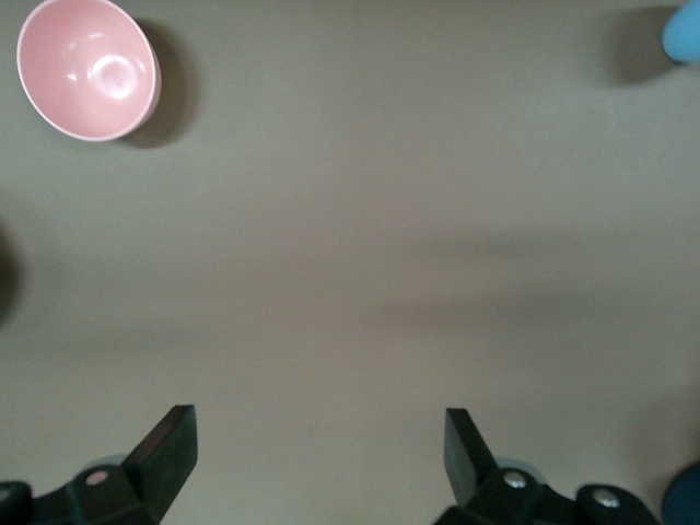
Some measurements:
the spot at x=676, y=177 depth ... 19.1 inches.
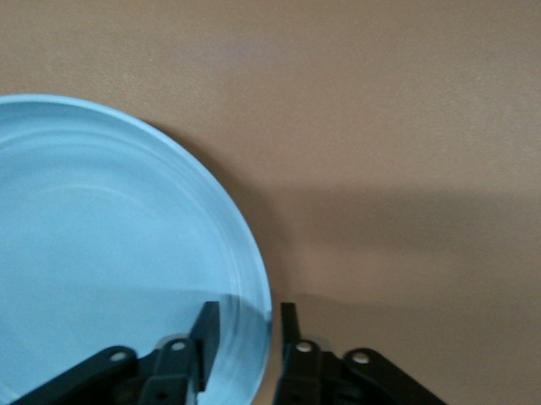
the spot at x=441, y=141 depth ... 6.1 inches.
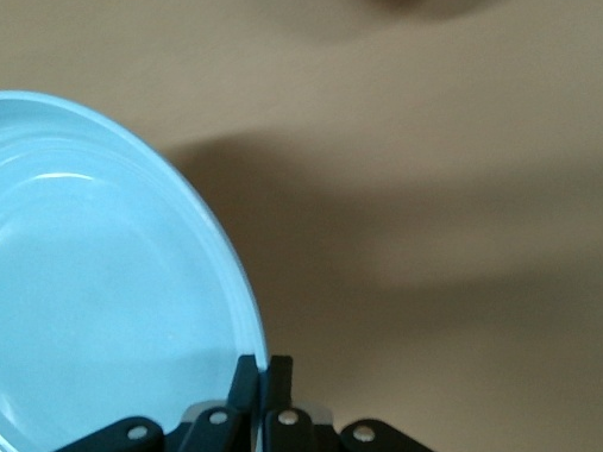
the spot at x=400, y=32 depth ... 10.6 inches.
